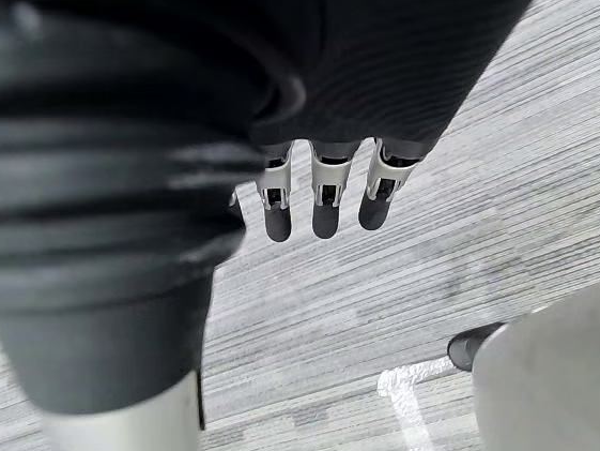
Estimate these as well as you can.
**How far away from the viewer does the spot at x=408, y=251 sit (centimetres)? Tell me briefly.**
Depth: 55.2 centimetres.

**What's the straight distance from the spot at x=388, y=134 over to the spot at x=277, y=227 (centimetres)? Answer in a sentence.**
My estimate is 10.3 centimetres.

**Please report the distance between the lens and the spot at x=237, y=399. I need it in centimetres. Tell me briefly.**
Somewhere near 61.4 centimetres.

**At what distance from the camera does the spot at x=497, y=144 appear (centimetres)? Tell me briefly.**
53.5 centimetres, roughly.

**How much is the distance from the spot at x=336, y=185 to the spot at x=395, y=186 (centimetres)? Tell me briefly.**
Looks like 2.7 centimetres.

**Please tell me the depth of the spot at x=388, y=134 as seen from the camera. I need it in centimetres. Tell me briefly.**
8.4 centimetres or so.

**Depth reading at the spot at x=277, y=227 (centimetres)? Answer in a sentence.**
The camera is 17.8 centimetres from the spot at x=277, y=227.

